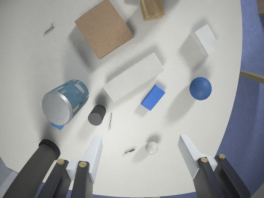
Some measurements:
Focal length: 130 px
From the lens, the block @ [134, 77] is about 0.287 m away.
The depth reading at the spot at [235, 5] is 0.230 m.
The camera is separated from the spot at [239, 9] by 0.233 m.
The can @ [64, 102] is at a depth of 0.220 m.
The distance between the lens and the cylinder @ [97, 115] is 0.296 m.
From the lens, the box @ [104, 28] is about 0.256 m away.
